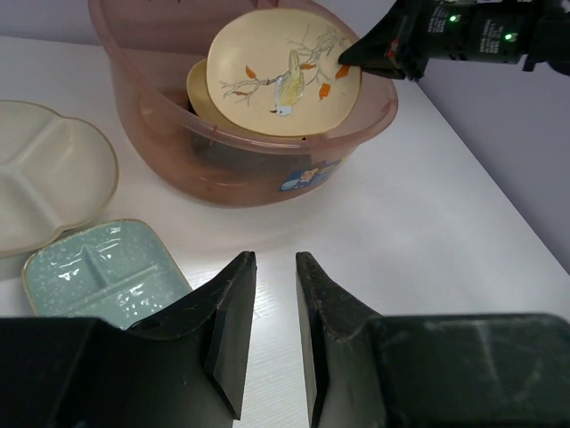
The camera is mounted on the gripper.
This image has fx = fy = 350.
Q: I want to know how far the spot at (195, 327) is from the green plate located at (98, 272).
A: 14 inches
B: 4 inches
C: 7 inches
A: A: 14 inches
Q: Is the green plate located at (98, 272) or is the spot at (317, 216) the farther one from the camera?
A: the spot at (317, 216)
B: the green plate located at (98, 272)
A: A: the spot at (317, 216)
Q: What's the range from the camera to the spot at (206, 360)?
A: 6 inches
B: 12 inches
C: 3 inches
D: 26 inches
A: C: 3 inches
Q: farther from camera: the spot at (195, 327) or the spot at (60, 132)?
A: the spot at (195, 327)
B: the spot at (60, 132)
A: B: the spot at (60, 132)
